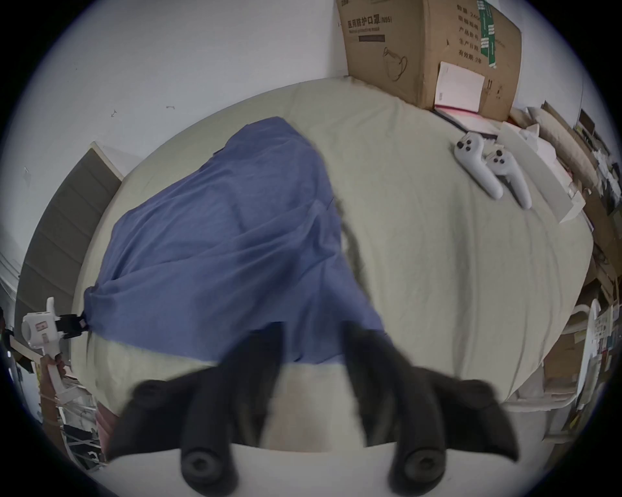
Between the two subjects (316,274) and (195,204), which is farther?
(195,204)

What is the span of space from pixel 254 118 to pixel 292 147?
322 millimetres

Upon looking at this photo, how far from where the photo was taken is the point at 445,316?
13.6cm

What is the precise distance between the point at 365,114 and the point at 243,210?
356 mm

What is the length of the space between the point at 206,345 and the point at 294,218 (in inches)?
6.76

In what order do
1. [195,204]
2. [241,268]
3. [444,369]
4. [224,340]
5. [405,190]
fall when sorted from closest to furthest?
[444,369] < [224,340] < [241,268] < [405,190] < [195,204]

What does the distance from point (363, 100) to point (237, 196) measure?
0.454 m

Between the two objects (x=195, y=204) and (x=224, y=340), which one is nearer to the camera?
(x=224, y=340)

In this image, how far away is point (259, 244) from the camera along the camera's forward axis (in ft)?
0.657

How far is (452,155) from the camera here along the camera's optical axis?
24.0 cm

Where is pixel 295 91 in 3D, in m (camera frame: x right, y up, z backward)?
(-0.062, 0.621, -0.552)

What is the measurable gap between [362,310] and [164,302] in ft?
0.816

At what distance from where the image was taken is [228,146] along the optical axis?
31.3cm

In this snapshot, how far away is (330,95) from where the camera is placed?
17.97 inches

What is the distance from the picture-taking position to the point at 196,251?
22.8 centimetres

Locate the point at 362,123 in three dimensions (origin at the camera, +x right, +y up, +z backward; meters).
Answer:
(0.107, 0.262, -0.318)

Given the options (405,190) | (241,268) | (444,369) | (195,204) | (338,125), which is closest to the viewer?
(444,369)

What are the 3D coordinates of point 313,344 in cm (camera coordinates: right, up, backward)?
(0.2, -8.1, -14.3)

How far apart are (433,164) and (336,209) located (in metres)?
0.189

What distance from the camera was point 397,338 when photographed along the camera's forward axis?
13.9cm

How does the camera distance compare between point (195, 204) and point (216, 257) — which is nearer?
point (216, 257)

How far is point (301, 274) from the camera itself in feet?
0.574

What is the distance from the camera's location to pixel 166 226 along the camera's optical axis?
27.9cm
